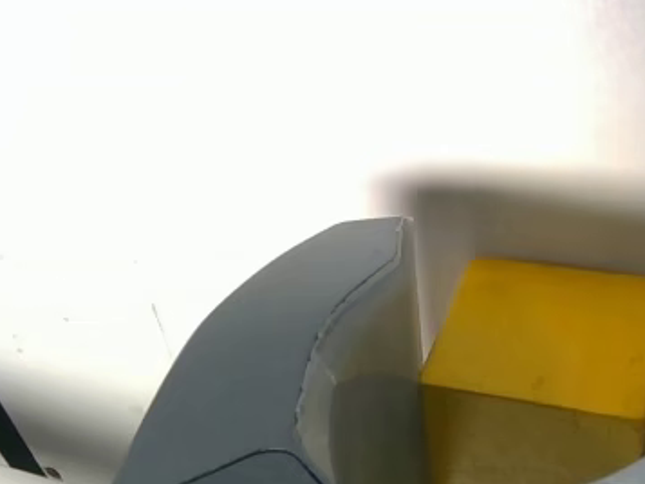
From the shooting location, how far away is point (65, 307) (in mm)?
230

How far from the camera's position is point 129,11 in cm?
15.7

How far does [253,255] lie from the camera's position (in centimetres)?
18.4

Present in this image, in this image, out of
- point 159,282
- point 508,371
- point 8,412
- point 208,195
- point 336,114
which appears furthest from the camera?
point 8,412

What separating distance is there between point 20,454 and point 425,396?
0.24 m

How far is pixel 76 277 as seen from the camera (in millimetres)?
218

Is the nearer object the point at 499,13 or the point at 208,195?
the point at 499,13

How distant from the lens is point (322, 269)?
103 millimetres

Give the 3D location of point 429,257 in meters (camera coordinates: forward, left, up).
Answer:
(0.161, -0.025, -0.004)

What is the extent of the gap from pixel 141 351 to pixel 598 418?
0.16 meters

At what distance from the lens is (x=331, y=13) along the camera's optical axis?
138 mm

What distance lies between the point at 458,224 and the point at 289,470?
0.09m

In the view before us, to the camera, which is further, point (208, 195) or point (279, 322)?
point (208, 195)

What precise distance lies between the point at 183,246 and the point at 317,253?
0.301 ft

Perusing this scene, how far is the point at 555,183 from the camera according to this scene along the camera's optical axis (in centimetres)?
13.7

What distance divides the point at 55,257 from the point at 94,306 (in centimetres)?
1.9

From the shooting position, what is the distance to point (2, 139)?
0.644 ft

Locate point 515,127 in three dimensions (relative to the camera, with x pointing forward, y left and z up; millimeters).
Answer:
(134, -37, 22)

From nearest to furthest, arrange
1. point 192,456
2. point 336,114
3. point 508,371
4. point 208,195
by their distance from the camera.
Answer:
1. point 192,456
2. point 508,371
3. point 336,114
4. point 208,195

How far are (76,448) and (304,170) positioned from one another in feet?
0.59

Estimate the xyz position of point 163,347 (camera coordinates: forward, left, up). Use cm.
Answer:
(22.2, 4.8, -3.3)

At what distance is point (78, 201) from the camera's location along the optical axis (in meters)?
0.20
